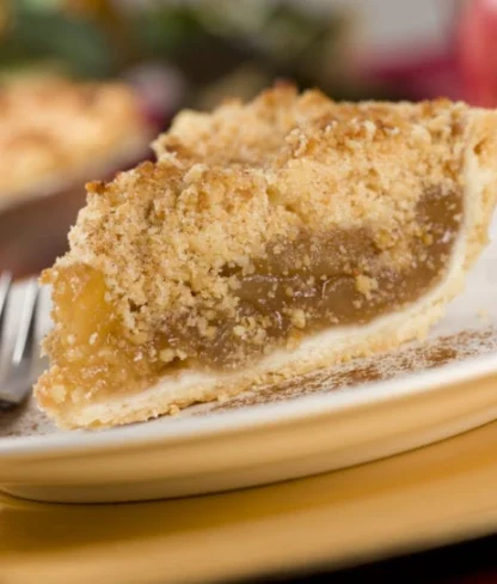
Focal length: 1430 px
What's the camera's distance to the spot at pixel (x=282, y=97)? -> 14.6 inches
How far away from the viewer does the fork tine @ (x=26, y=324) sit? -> 14.6 inches
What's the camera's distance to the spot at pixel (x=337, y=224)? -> 13.1 inches
